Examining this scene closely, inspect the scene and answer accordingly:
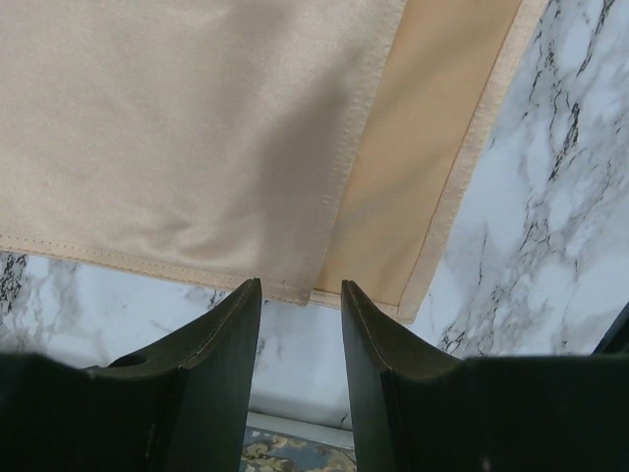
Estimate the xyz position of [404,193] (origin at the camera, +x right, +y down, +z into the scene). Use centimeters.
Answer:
(3.6, -2.0, 16.0)

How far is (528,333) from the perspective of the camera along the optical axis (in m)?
0.195

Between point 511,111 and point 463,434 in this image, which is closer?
point 463,434

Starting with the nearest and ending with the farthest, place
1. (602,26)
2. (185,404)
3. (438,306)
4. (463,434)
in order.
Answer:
1. (463,434)
2. (185,404)
3. (602,26)
4. (438,306)

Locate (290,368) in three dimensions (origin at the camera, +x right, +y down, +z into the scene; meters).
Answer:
(-0.015, 0.069, 0.209)

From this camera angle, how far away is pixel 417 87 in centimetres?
14.2

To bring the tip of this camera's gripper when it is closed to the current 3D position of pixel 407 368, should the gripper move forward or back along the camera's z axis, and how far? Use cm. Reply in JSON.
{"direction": "back", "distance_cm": 8.0}

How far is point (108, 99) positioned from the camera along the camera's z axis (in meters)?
0.147

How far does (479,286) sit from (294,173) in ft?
0.337

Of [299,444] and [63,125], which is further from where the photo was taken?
[299,444]

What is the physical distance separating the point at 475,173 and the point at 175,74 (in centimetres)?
12.4

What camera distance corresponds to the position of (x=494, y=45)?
135mm

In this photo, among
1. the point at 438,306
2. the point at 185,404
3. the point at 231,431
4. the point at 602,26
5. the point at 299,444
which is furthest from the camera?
the point at 299,444

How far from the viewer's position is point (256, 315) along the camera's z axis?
0.431ft

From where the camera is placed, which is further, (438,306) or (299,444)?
(299,444)

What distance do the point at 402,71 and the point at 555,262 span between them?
0.112 metres

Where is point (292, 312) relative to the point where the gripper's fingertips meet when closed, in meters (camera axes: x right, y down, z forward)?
(-0.006, 0.017, 0.043)

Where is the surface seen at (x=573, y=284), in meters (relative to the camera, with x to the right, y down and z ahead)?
(0.122, 0.021, 0.181)

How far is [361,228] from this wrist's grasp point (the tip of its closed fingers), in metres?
0.040

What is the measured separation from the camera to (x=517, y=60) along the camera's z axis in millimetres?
136

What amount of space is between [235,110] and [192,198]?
0.042 m

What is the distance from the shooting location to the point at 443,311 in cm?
19.0

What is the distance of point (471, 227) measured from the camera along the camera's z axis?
0.554ft

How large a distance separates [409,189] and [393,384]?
0.120m

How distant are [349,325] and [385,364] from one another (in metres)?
0.049

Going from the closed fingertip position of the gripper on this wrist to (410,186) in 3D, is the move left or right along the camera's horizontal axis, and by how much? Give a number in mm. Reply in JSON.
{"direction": "right", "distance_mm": 45}

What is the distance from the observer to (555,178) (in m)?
0.158
